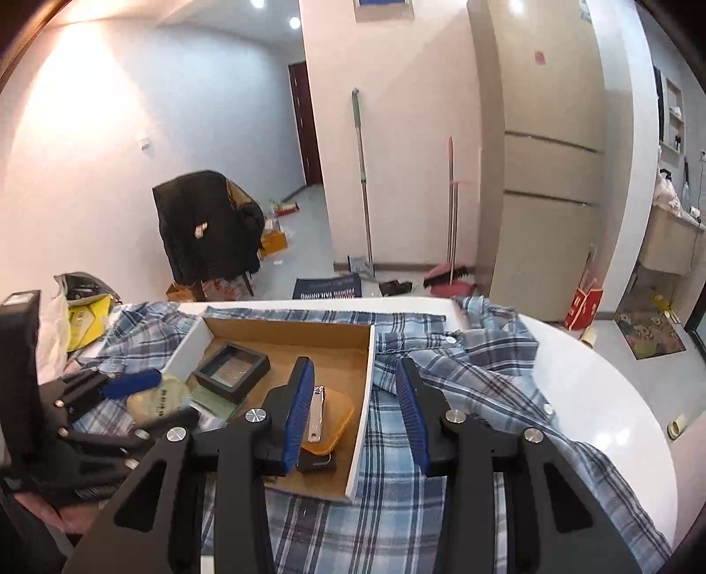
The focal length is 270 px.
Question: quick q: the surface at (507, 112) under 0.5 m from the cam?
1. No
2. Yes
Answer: 1.

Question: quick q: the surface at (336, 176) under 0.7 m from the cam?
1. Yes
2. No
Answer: 2.

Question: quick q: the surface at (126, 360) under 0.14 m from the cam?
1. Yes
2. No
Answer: 2.

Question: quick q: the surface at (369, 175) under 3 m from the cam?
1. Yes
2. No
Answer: 1.

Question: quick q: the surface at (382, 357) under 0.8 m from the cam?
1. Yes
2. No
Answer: 1.

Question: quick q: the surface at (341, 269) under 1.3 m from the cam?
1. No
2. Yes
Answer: 1.

